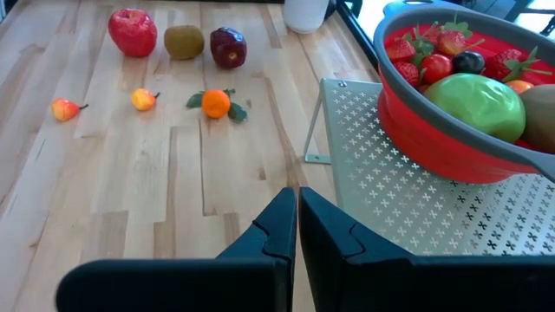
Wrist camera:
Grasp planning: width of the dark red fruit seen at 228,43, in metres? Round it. 0.06m
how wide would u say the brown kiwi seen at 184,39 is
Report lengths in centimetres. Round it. 7cm
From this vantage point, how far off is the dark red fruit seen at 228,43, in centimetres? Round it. 49cm
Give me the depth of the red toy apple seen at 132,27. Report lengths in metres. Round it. 0.47m
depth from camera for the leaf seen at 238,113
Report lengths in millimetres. 452mm
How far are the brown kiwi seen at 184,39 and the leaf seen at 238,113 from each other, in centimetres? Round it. 17cm
